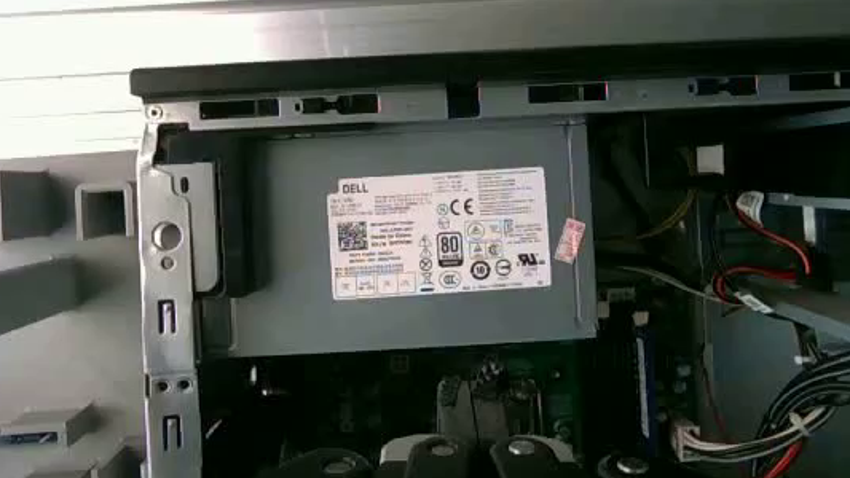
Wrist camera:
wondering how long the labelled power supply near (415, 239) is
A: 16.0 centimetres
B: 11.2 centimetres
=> B: 11.2 centimetres
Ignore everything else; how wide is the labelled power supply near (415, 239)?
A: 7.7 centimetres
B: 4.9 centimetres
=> A: 7.7 centimetres
